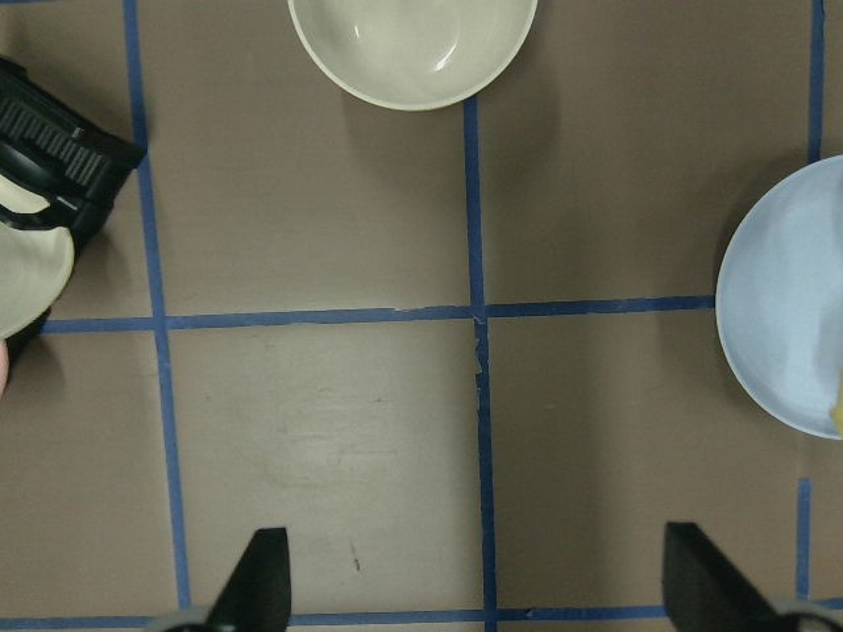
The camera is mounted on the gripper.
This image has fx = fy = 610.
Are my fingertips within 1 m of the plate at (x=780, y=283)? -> Yep
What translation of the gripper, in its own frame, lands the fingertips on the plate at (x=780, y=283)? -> 0.270 m to the right; 0.048 m up; 0.338 m forward
